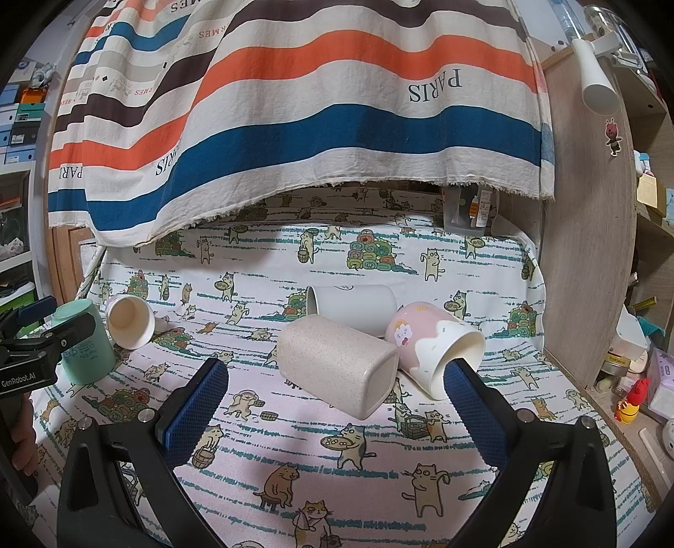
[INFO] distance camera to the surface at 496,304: 37.9cm
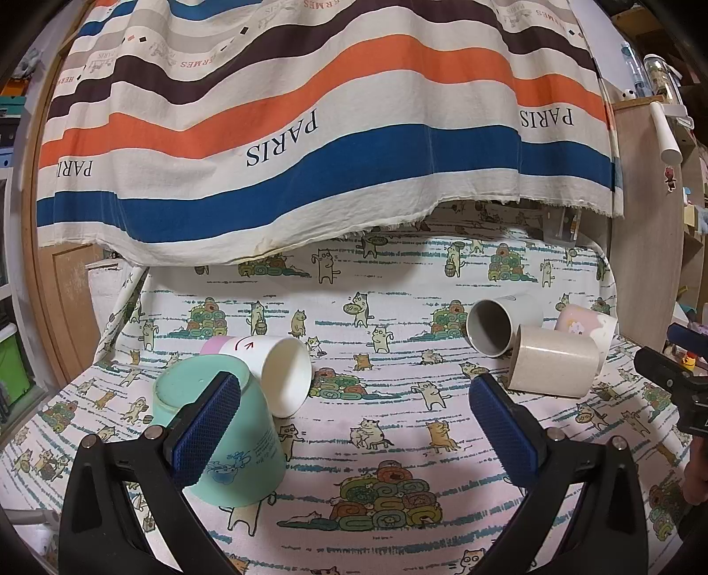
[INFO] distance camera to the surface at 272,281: 39.4cm
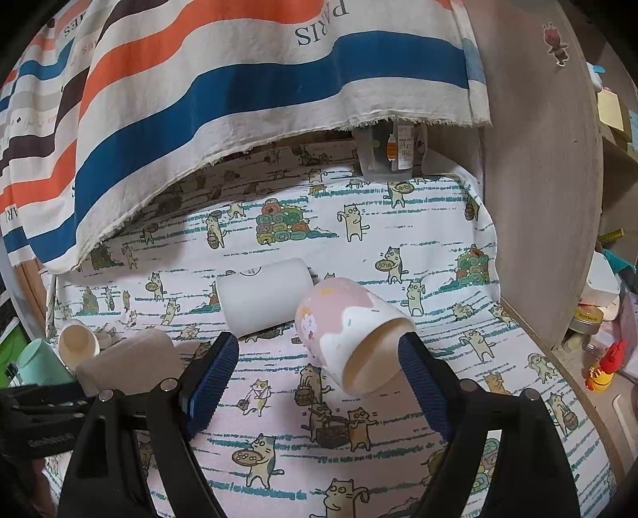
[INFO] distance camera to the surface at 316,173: 38.8cm
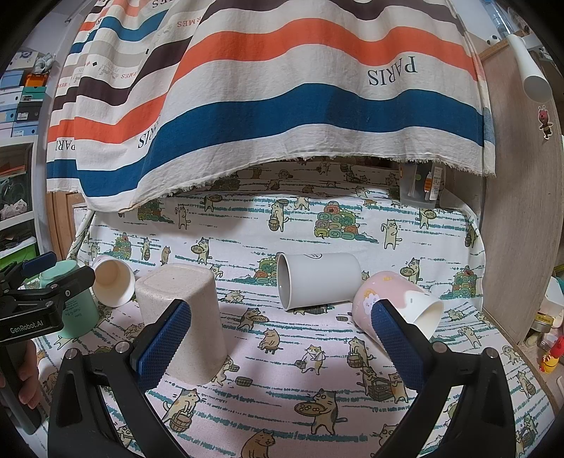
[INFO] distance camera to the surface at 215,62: 23.3cm
